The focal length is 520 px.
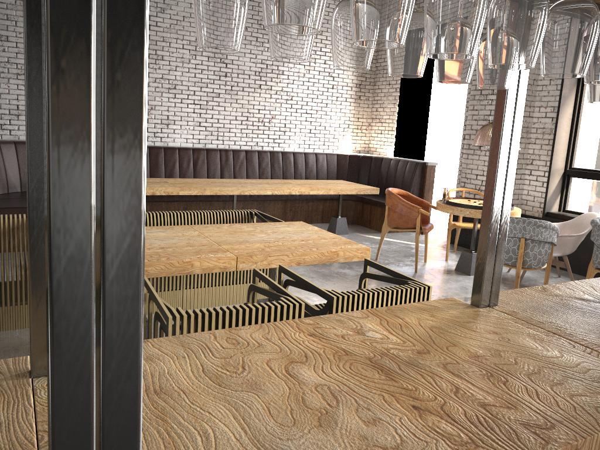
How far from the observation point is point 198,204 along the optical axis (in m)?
7.59

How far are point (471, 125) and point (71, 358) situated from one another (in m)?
7.53

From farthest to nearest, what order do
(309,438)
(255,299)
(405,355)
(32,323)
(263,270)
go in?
(263,270), (255,299), (405,355), (32,323), (309,438)

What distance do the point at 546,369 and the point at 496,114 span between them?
73 centimetres

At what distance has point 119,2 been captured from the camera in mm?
433

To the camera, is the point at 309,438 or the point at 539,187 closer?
the point at 309,438

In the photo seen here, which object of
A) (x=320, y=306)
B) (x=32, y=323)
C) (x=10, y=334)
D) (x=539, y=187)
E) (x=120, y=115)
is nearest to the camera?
(x=120, y=115)

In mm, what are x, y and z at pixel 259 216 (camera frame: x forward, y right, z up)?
(4958, -389, -20)

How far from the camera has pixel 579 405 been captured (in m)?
1.04

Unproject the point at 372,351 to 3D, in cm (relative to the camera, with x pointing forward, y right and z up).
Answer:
(122, 17, -32)

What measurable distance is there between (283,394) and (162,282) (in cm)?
334

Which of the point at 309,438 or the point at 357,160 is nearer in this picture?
the point at 309,438

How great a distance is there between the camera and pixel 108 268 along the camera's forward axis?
47 cm

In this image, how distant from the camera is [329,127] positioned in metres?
9.57

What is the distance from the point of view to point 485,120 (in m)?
7.16

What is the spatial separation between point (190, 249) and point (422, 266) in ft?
12.2

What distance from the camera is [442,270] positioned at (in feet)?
20.1

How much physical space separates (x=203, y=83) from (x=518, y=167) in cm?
490

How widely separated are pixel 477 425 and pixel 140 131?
805mm

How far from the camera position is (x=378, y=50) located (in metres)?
9.75

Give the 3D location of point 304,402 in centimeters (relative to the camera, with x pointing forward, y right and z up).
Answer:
(98, 1, -35)

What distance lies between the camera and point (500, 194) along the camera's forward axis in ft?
5.07

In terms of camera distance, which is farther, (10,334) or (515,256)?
(515,256)
